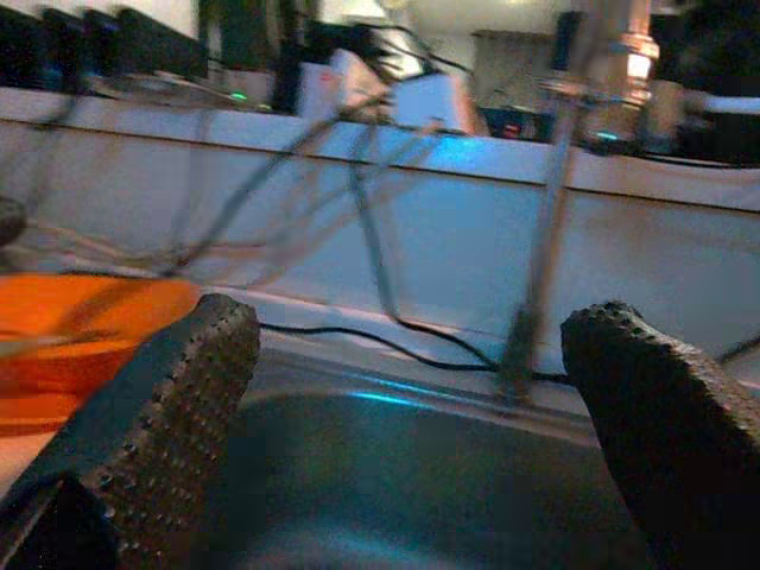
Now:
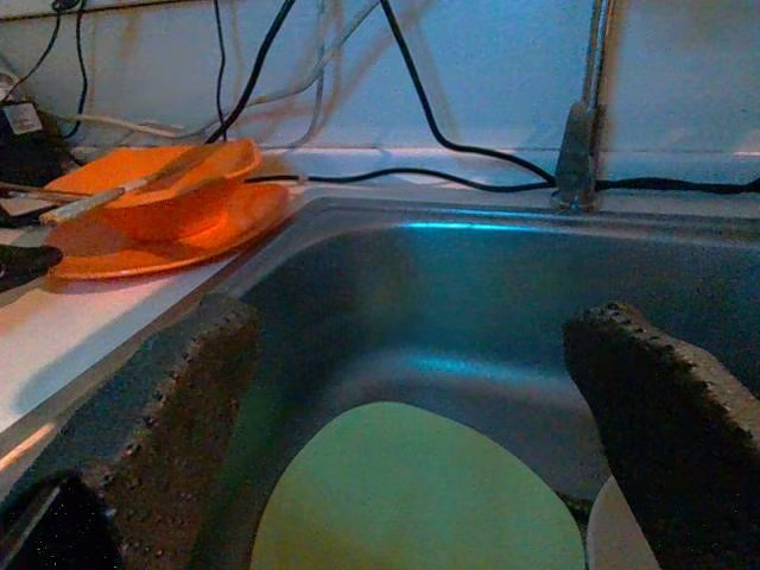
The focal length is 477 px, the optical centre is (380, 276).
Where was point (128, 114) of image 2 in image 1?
[79, 227]
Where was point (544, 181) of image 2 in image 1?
[483, 364]
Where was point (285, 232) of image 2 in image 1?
hidden
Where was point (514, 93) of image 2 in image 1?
[463, 281]
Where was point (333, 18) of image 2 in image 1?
[306, 189]
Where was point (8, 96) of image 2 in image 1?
out of view
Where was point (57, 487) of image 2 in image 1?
on the gripper
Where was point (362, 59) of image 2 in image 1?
[328, 226]
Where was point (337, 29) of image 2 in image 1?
[309, 199]
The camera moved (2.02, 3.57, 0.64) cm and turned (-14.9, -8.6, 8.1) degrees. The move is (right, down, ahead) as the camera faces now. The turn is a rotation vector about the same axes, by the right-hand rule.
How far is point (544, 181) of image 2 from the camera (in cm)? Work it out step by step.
In image 1: (483, 364)
Lens distortion: small
Without the rotation = (483, 364) rotated by (14.9, 8.6, -8.1) degrees = (563, 219)
Parallax in y = 219 - 181 = 38 px
Pixels from centre = 219 - 276 = -57 px
Depth = (focal length × move down - pixels from centre × move ahead) / parallax = (477 × 3.57 - (-57) × 0.64) / 38 = (1702.89 - (-36.48)) / 38 = 1739.37 / 38 = 45.8 cm
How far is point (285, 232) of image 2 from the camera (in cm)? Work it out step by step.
In image 1: hidden, so can't triangulate
Depth ≈ 42.7 cm
